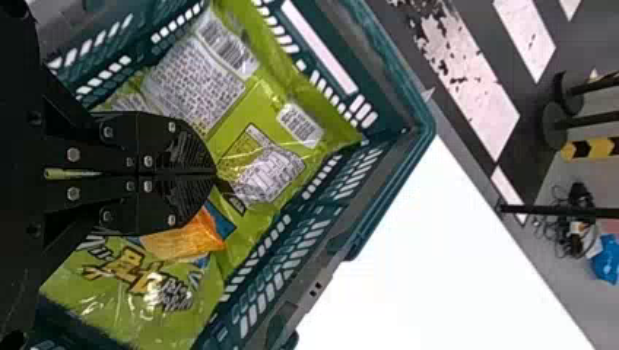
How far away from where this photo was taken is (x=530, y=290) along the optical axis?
0.566m

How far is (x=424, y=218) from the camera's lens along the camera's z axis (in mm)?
448

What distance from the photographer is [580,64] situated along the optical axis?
236.6 centimetres

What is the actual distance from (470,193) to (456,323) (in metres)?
0.198

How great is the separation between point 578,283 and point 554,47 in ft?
5.462

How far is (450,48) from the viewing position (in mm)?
1654

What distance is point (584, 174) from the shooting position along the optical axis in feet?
7.027

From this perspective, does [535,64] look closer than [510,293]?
No

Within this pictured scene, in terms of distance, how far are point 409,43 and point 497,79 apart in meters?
0.706

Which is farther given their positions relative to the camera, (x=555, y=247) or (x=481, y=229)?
(x=555, y=247)

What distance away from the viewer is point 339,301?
0.375m

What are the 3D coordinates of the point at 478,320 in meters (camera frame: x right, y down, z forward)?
(0.265, 0.231, 0.494)

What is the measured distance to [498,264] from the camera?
20.67 inches

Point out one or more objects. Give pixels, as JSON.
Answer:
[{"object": "snack bag", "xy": [256, 143]}, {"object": "barcode", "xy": [301, 126]}]

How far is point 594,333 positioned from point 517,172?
144.7 cm

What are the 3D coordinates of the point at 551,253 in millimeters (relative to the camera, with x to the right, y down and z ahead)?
(1571, 519, 2041)

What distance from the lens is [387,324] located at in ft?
1.339
